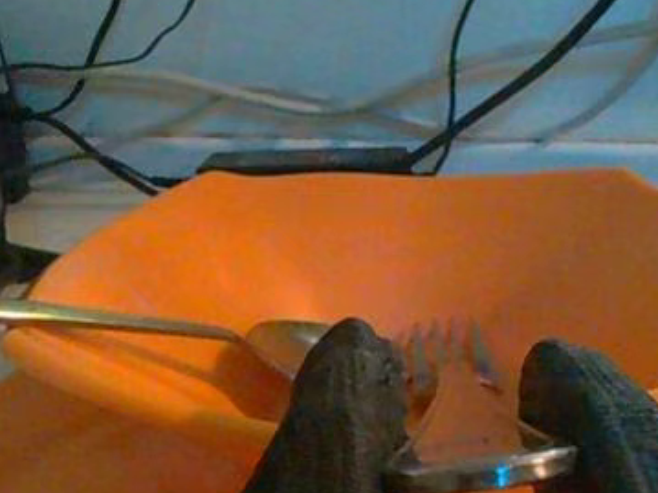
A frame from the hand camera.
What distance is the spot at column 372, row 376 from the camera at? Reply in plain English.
The spot at column 372, row 376 sits about 0.087m away.
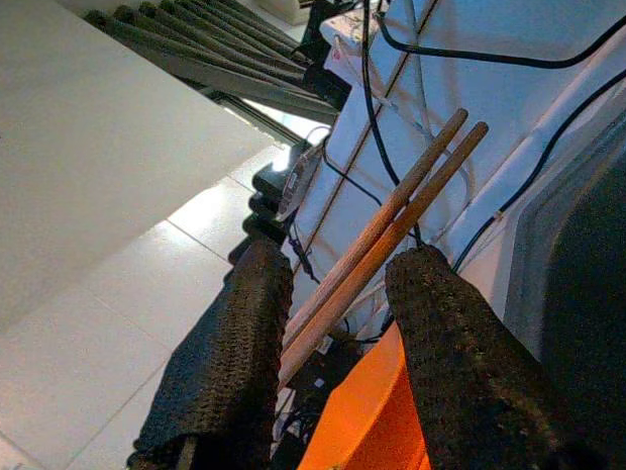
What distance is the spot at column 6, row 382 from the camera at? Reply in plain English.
The spot at column 6, row 382 sits about 0.764m away.
